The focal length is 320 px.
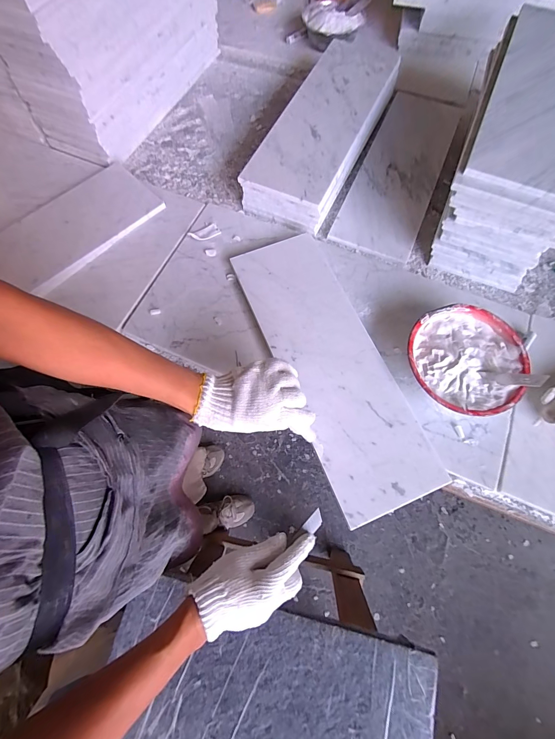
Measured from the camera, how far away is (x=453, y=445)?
470 millimetres

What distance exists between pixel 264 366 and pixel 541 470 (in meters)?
0.426

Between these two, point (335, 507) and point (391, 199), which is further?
point (335, 507)

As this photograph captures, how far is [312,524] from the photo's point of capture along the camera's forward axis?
40.8 centimetres

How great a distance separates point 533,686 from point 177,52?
2.018 meters

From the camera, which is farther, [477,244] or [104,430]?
[477,244]

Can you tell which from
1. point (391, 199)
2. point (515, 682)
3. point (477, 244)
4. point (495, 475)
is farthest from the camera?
point (515, 682)

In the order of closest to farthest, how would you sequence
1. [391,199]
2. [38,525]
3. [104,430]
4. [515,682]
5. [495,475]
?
1. [38,525]
2. [104,430]
3. [495,475]
4. [391,199]
5. [515,682]

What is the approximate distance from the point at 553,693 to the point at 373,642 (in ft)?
3.459

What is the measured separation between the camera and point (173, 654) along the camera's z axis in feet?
1.043

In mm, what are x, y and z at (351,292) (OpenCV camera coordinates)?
(129, -134, 559)

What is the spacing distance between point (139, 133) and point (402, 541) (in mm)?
1418

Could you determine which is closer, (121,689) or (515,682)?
(121,689)

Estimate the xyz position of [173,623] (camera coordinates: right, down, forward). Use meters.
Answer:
(-0.107, 0.260, 0.331)

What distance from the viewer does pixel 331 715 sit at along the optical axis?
489 mm

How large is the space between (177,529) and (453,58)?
1.227 m

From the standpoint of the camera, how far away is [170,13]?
0.650m

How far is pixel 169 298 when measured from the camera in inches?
21.81

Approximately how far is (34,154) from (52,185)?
0.391ft

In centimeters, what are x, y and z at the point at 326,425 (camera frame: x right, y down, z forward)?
(7.0, 8.0, 45.9)

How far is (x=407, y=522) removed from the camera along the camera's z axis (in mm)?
1164

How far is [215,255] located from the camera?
58.3 cm

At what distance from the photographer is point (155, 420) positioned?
0.569 metres
